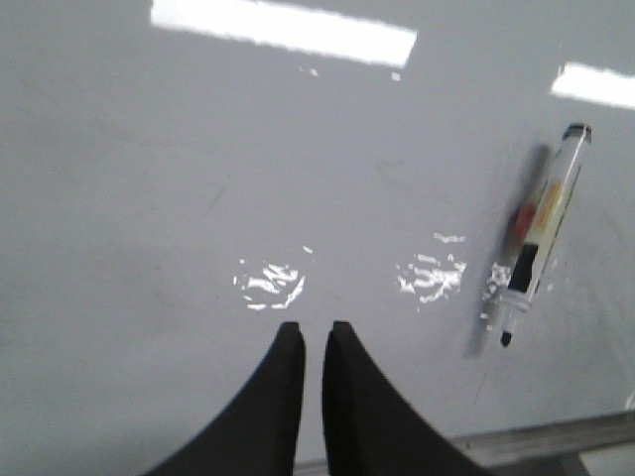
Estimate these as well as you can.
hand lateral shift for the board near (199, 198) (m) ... left 0.052
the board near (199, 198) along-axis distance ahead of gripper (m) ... 0.117
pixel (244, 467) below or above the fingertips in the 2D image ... below
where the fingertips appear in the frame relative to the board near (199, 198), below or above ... below
